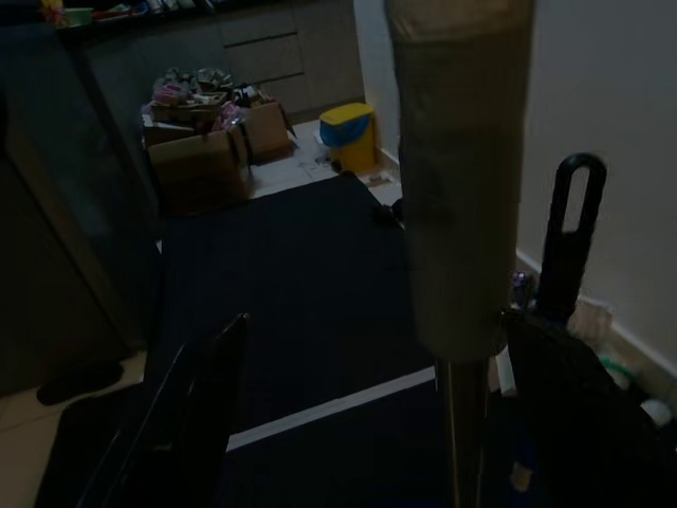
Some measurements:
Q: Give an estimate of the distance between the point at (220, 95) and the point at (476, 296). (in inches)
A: ~68.6 inches
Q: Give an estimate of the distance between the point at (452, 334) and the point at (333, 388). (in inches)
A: ~32.4 inches
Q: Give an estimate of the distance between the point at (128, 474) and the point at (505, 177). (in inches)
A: ~3.4 inches
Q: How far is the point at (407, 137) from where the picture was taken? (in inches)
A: That's 3.7 inches.
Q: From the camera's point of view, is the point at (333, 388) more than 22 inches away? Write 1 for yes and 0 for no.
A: 1
